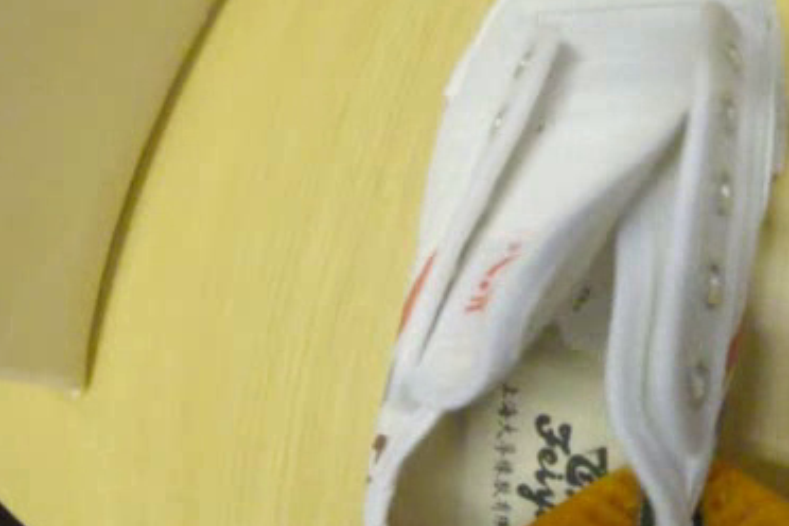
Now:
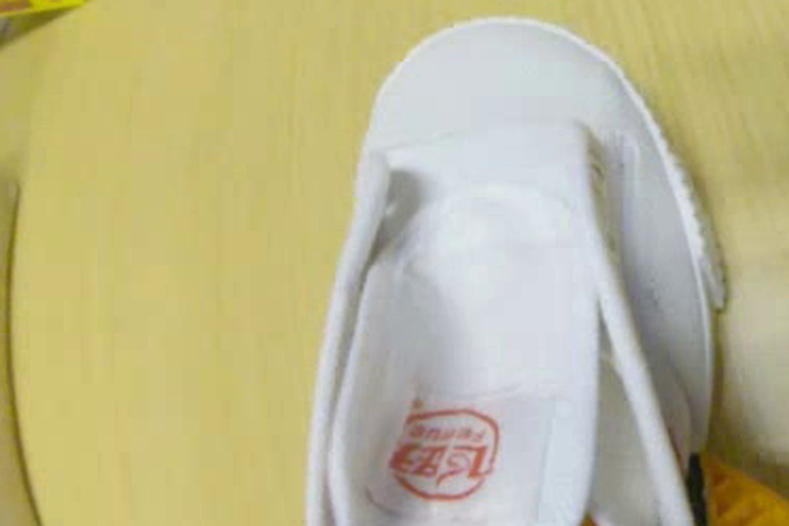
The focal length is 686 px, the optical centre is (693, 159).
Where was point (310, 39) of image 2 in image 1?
out of view
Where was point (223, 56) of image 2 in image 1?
out of view
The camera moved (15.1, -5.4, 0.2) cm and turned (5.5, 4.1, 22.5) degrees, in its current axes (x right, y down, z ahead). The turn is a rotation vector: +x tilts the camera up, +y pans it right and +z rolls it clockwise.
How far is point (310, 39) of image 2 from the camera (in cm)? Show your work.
Match in image 1: out of view, so can't triangulate
Estimated depth ~ 25.7 cm
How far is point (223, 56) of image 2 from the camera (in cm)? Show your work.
Match in image 1: out of view, so can't triangulate
Estimated depth ~ 26.6 cm
